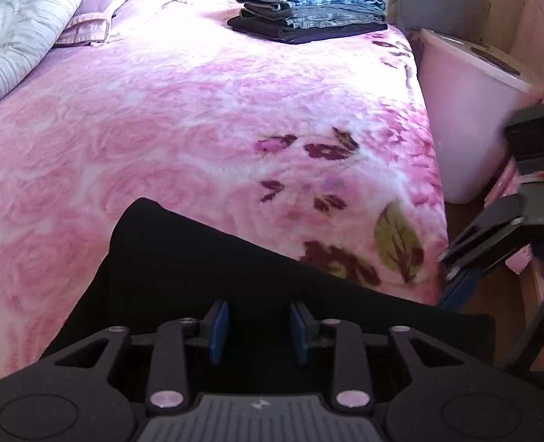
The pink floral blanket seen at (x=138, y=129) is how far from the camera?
roughly 34.3 centimeters
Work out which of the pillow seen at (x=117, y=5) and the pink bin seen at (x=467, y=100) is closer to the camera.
the pillow
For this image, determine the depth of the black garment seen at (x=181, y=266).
roughly 16.0 centimeters
